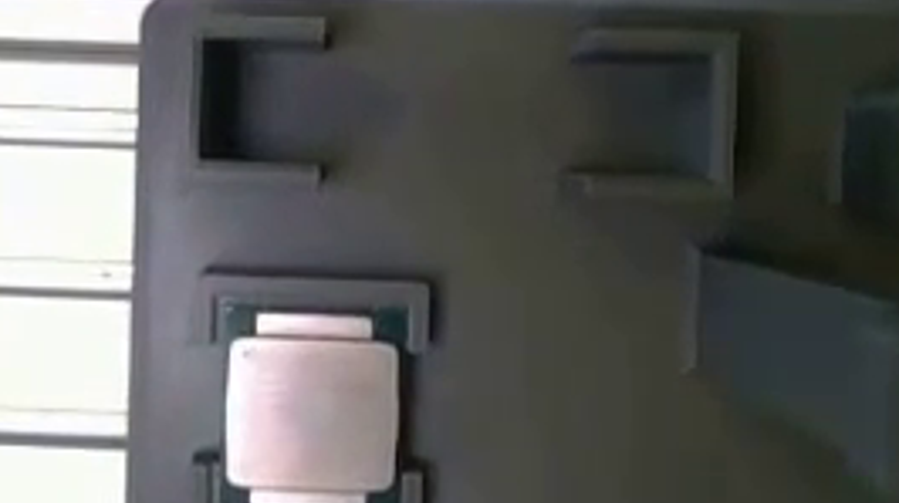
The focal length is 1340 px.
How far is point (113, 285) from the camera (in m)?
0.350
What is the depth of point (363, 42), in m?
0.339
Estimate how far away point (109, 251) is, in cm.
34.9
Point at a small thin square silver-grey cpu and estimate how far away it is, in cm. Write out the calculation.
Pixel: (312, 400)
Edge pixels: (228, 421), (397, 427)
Size in the image = √((397 - 228)² + (427 - 421)²) = 169 px
Actual size ≈ 4.1 cm
Depth = focal length · actual size / size in the image = 1340 · 4.1 / 169 = 32.5 cm
